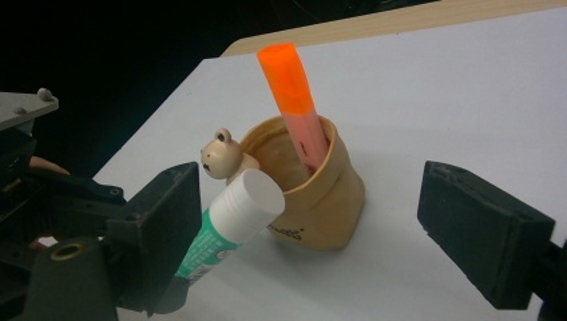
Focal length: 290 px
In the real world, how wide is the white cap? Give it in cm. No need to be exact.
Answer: 3 cm
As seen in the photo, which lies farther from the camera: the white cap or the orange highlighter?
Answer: the orange highlighter
